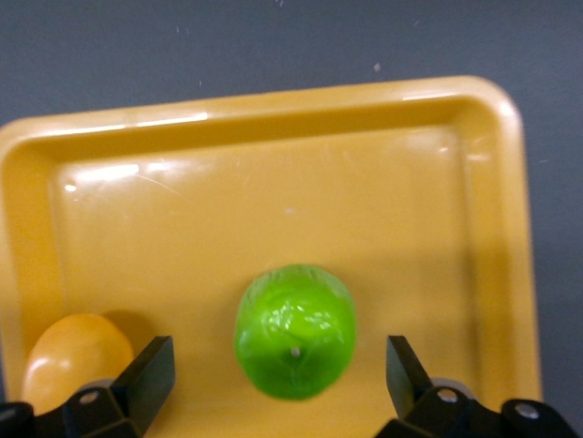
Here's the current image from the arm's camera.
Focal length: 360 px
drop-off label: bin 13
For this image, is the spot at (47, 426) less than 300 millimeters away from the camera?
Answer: yes
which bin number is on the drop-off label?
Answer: The drop-off label says bin 13.
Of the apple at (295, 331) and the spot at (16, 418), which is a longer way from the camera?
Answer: apple at (295, 331)
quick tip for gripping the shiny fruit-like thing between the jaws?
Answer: Grip its sides gently, centred.
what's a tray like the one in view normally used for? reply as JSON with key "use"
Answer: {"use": "holding and carrying items"}
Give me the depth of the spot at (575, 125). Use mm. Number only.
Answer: 248
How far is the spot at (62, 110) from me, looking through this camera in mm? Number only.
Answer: 242
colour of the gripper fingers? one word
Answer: Black
